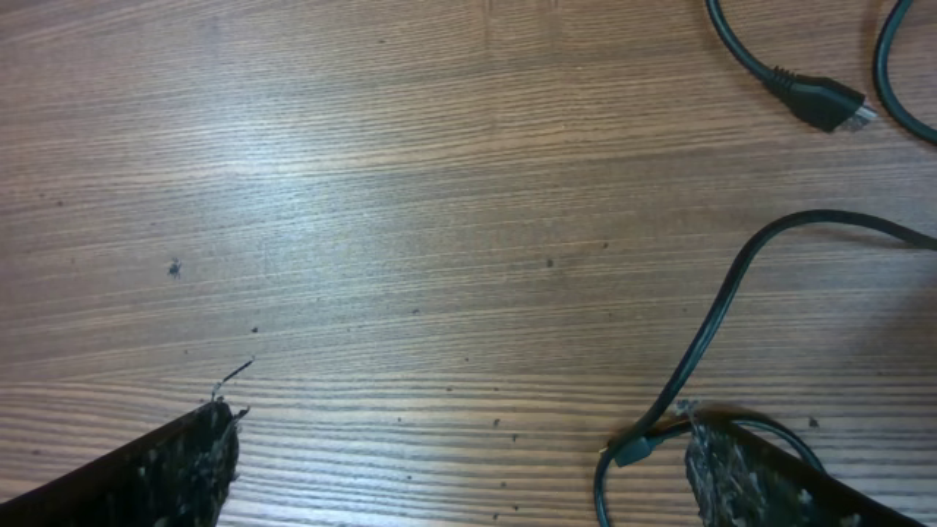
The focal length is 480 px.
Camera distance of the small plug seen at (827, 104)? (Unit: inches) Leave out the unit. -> 9.5
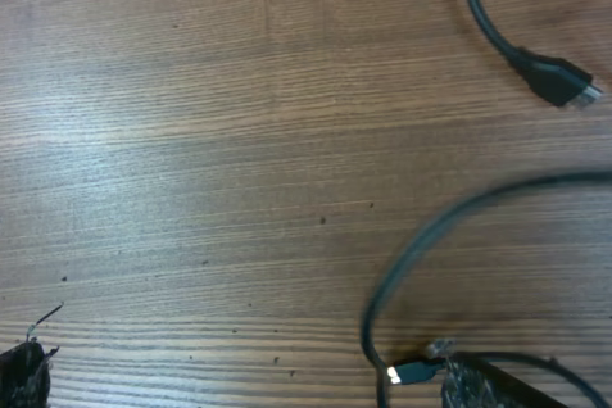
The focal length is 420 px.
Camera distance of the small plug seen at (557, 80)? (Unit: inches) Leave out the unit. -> 9.6
